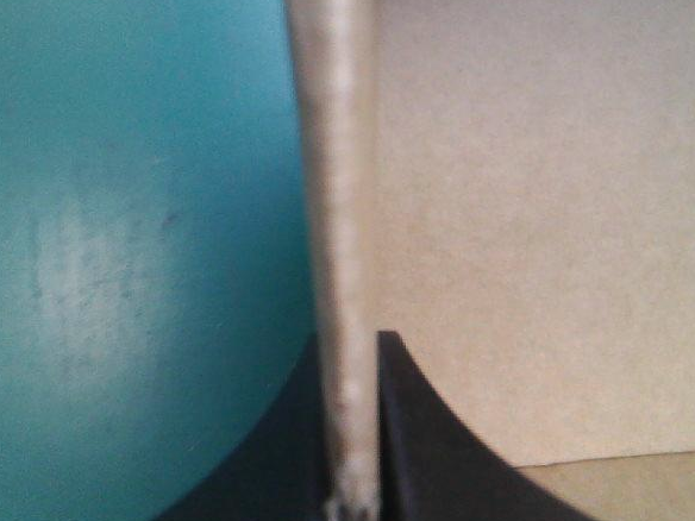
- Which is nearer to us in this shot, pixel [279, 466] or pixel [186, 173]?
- Pixel [279, 466].
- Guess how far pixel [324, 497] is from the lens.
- 7.1 cm.
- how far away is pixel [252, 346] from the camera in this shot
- 24.8 cm.
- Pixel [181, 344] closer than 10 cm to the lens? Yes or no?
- No.
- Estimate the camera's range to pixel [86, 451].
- 25.5 cm.
